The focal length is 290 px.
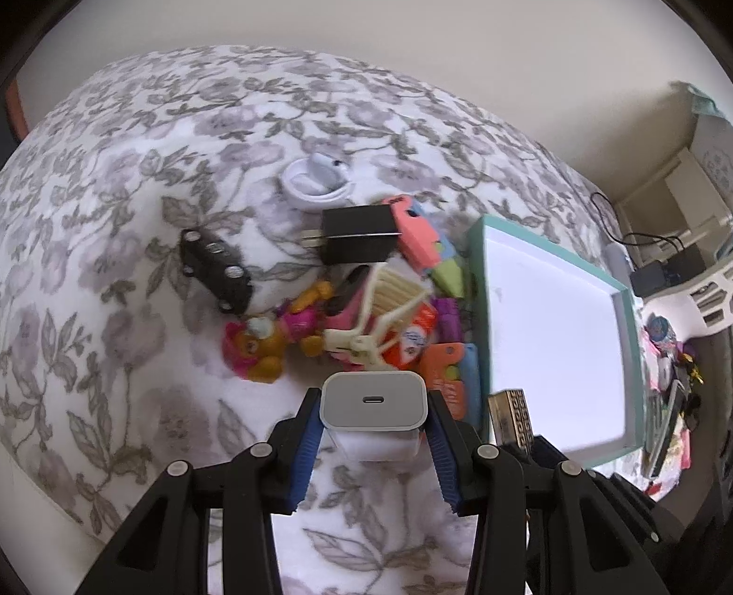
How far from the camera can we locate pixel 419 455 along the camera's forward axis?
17.4cm

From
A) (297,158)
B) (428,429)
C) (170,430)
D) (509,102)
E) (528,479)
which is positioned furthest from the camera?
(509,102)

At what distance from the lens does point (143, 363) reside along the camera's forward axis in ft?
0.489

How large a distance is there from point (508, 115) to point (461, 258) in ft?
1.263

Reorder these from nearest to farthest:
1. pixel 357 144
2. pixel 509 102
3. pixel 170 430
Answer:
pixel 170 430
pixel 357 144
pixel 509 102

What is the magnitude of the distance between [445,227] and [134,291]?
0.270m

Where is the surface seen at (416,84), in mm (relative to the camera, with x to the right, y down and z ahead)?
(80, -357, 379)

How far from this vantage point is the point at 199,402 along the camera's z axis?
0.152m

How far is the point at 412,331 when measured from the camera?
0.188 m

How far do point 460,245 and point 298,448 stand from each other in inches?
8.98

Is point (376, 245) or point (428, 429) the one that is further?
point (376, 245)

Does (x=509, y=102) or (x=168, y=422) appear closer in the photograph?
(x=168, y=422)

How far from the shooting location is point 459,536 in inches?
6.03

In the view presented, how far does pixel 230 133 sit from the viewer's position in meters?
0.243

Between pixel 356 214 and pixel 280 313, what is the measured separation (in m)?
0.083

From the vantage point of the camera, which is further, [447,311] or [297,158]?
[297,158]

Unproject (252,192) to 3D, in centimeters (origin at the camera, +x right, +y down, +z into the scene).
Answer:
(-9.6, -9.1, 22.1)

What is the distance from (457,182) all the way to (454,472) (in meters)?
0.294

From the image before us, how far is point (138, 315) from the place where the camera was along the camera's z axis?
159 millimetres

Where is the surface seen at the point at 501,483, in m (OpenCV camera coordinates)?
(0.036, 0.048, 0.058)

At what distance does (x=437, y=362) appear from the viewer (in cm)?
18.0

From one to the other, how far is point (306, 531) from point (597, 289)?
42.7 centimetres

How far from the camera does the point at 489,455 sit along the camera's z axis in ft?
0.230
